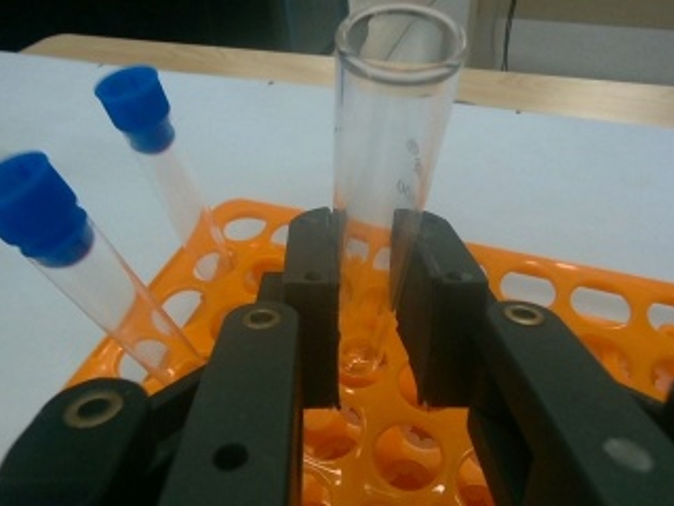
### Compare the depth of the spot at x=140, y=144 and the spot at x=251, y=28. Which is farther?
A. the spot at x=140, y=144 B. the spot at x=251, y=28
B

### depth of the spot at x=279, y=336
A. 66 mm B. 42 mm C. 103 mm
A

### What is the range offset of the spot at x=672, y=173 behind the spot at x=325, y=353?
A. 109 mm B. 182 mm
B

